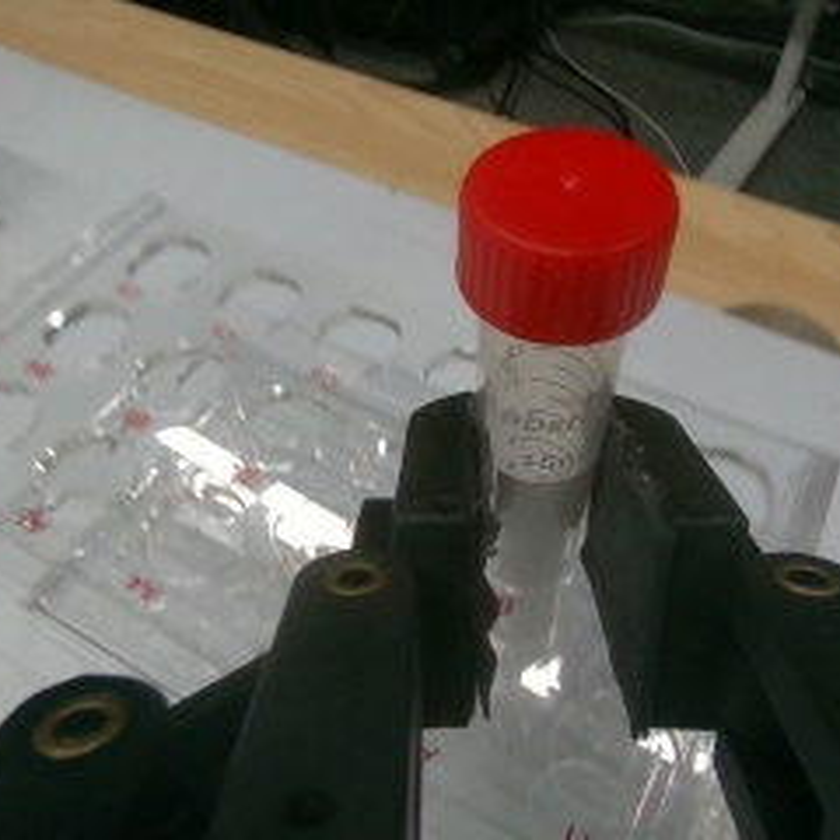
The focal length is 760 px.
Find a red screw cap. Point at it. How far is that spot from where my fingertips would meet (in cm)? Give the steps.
Where the fingertips would meet: at (520, 463), depth ≈ 11.2 cm
Red screw cap: at (568, 218), depth ≈ 5.7 cm
Ahead = object depth − fingertip depth = 5.7 − 11.2 = -5.5 cm
Right of the fingertips ≈ -0.1 cm
Down from the fingertips ≈ -2.2 cm
Straight-line distance = √(ahead² + right² + down²) = √((-5.5)² + (-0.1)² + (-2.2)²) = 5.9 cm
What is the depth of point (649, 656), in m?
0.074
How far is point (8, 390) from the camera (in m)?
0.140
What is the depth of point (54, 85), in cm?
34.6
